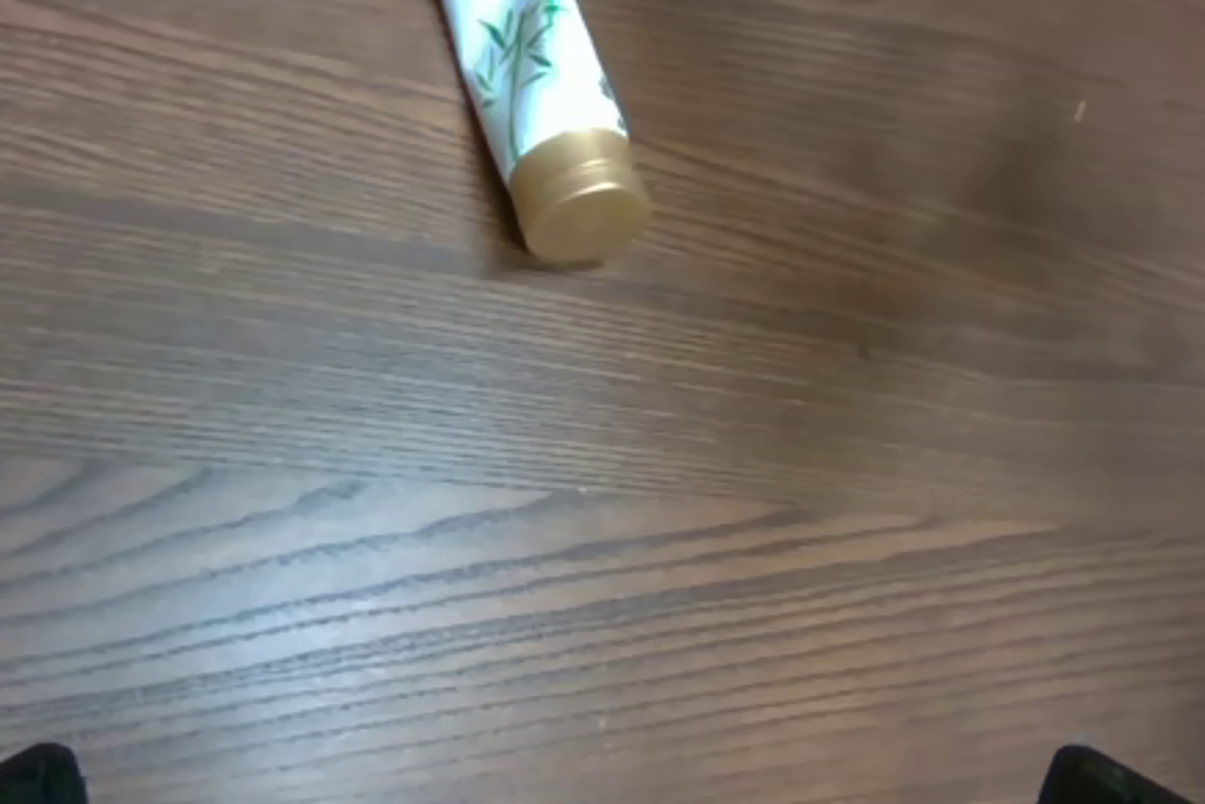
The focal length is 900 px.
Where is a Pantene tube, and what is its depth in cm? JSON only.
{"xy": [527, 59], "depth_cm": 33.1}
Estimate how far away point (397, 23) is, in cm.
35.1
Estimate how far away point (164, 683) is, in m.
0.264
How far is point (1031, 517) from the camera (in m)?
0.419
